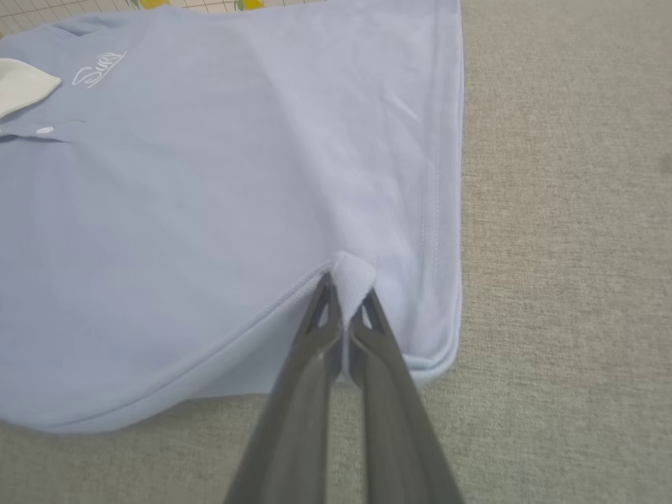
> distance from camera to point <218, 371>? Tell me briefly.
About 15.2 cm.
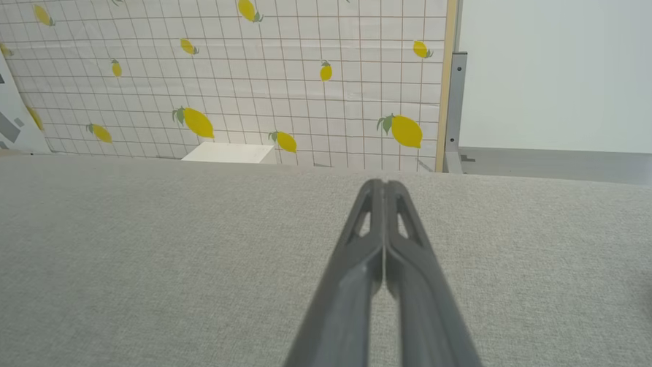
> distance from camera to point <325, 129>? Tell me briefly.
About 99.0 cm.
